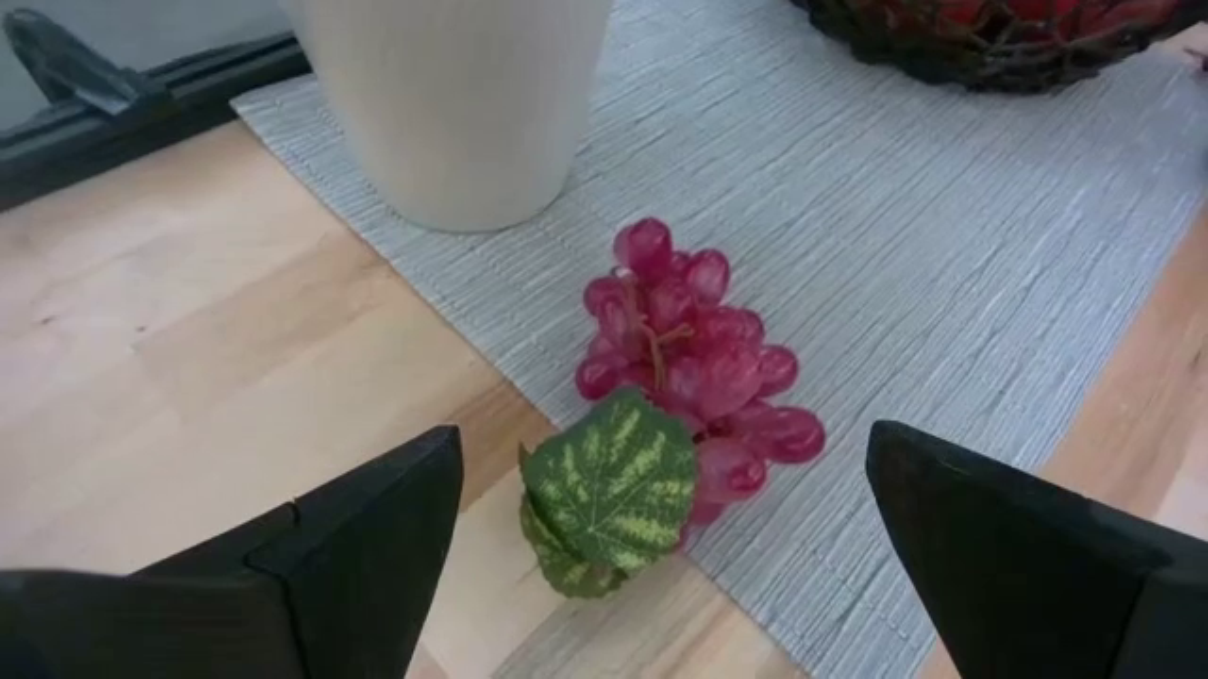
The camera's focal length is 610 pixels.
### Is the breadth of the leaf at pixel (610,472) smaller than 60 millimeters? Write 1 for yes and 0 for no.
1

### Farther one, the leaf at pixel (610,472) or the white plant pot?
the white plant pot

